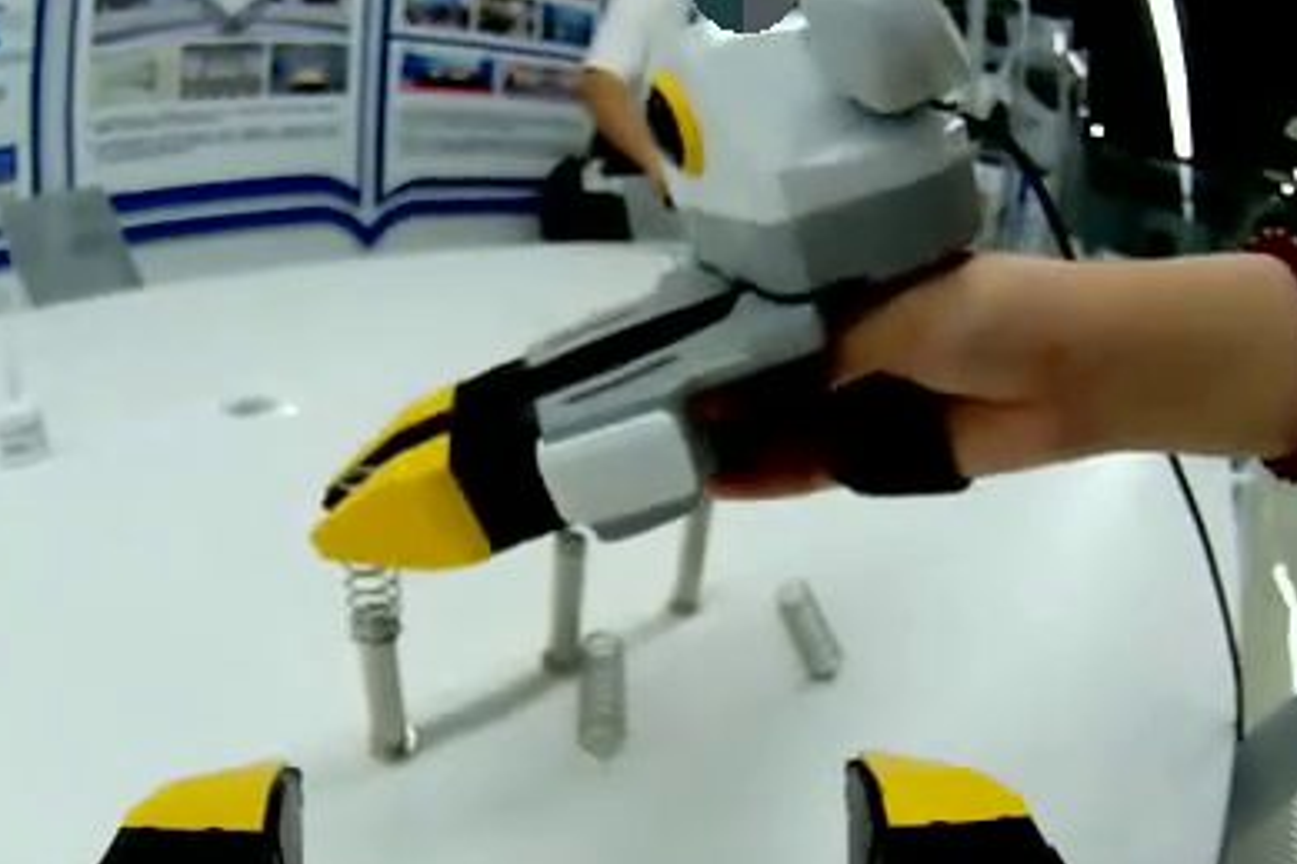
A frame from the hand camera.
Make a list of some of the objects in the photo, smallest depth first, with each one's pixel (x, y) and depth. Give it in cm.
1. metal cylinder: [375, 645], 19.2 cm
2. metal cylinder: [601, 702], 23.3 cm
3. metal cylinder: [565, 648], 25.4 cm
4. metal cylinder: [811, 635], 26.9 cm
5. metal cylinder: [695, 538], 28.5 cm
6. gray mesh chair: [71, 245], 115.1 cm

